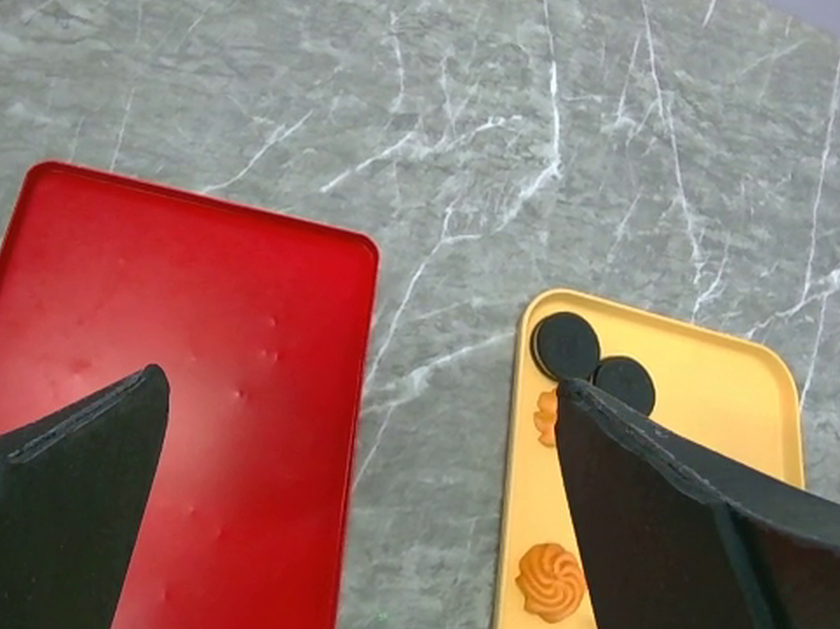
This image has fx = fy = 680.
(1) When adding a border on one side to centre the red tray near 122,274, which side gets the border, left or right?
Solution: Left
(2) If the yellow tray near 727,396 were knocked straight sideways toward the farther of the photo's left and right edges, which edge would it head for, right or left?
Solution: Left
